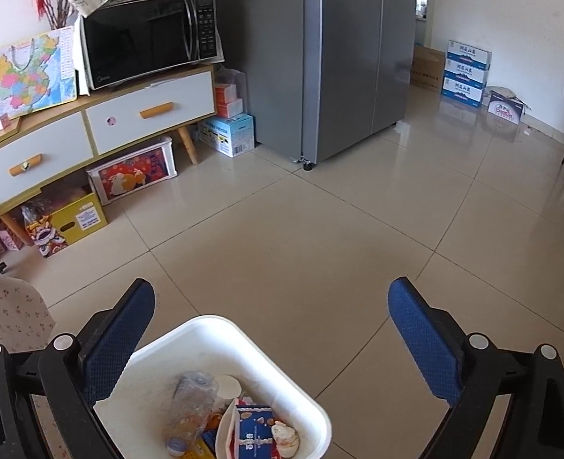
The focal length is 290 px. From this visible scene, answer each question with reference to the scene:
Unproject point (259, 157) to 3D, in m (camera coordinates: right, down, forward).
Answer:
(-0.095, -0.295, 1.169)

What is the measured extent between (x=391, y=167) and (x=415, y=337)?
1.155m

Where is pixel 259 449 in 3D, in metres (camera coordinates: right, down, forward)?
(-0.030, 0.331, 0.339)

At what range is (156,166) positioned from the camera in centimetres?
100.2

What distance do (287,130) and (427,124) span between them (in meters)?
1.030

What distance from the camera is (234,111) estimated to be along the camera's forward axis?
111.7 cm

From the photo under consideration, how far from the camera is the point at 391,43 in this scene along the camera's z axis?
1038 mm

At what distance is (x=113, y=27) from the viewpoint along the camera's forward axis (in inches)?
22.17

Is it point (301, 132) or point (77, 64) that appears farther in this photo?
point (301, 132)

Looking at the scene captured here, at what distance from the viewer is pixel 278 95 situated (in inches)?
38.82

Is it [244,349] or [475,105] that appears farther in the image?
[475,105]

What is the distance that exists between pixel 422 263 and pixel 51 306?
1.046m

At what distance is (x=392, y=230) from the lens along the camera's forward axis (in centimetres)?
84.6

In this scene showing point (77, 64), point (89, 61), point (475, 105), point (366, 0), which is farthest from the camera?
point (475, 105)

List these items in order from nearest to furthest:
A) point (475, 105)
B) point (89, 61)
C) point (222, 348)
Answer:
point (222, 348)
point (89, 61)
point (475, 105)

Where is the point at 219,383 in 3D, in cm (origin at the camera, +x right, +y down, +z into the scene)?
(-9.7, 24.8, 40.9)

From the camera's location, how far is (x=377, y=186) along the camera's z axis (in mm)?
1026

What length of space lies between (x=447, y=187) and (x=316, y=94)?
0.638 m

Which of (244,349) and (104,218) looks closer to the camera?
(244,349)

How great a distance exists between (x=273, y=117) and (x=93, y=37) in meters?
0.730

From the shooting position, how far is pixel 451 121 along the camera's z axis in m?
1.617

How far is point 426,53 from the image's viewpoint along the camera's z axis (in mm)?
2064

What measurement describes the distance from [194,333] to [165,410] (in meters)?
0.173
